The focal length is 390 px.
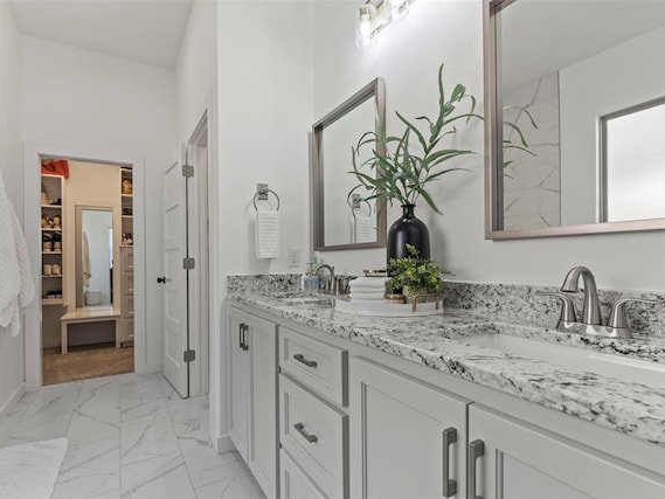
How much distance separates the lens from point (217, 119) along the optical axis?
82.3 inches

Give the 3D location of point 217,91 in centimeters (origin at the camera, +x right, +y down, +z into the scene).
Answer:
(-63, -86, 209)

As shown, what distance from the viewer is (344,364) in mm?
1024

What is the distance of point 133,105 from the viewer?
3.47 meters

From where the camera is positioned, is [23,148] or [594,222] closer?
[594,222]

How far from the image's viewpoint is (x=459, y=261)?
1417 millimetres

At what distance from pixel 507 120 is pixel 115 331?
195 inches

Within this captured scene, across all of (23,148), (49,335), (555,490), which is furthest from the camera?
(49,335)

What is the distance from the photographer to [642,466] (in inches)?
17.9

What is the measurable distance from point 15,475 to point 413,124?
2.44m

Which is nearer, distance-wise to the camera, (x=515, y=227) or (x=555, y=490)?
(x=555, y=490)

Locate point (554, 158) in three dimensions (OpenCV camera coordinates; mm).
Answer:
(644, -265, 1132)

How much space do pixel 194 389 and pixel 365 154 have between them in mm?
2161

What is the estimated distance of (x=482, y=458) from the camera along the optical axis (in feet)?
2.09

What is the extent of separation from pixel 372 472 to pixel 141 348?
3.13m

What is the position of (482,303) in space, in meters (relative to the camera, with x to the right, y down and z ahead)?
(0.50, 0.18, 1.30)

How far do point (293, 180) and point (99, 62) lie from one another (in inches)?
95.1

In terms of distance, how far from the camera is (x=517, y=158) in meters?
1.23

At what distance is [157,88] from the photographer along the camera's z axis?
3.58 m

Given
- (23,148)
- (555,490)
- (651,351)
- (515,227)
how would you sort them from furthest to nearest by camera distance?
(23,148), (515,227), (651,351), (555,490)

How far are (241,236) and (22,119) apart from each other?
238 centimetres

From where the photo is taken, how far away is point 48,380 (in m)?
3.27

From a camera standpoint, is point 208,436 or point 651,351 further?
point 208,436
